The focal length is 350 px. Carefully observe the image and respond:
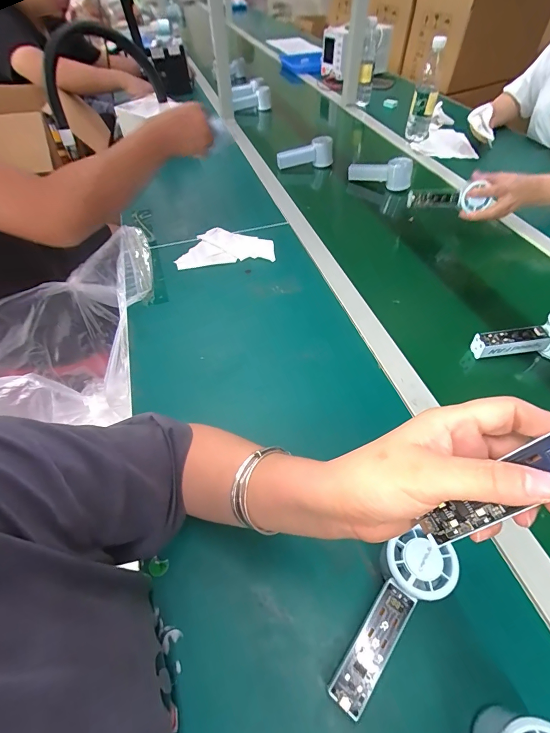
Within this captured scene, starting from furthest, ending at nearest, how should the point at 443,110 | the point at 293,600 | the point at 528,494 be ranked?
the point at 443,110 → the point at 293,600 → the point at 528,494

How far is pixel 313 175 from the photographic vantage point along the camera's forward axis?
99.9 centimetres

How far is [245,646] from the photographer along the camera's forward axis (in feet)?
1.04

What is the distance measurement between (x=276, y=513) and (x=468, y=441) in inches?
5.27

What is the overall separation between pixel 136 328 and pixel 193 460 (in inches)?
13.69

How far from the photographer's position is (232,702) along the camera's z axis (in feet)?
0.96

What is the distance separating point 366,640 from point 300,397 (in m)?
0.29

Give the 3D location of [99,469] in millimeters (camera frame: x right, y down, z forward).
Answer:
(-122, 71, 246)

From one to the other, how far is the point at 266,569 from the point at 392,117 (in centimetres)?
152.1

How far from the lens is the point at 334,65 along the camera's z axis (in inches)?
57.51

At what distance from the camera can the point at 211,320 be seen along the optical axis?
0.57 metres

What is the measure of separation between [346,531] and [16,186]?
71.4 centimetres

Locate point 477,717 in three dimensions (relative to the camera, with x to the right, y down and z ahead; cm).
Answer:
(15.5, 26.8, 27.1)

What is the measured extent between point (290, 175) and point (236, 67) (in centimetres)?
97.5

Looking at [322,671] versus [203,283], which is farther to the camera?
[203,283]

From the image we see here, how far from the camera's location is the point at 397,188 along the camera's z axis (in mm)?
885

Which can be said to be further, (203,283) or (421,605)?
(203,283)

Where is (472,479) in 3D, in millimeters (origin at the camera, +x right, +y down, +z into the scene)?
(94, 54, 170)

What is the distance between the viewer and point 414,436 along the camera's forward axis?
201 mm

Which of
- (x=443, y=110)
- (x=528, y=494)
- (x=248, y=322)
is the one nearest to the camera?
(x=528, y=494)

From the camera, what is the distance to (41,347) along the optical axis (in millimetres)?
828

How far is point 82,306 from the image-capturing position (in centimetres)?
83.0

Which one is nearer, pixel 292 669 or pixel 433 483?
pixel 433 483
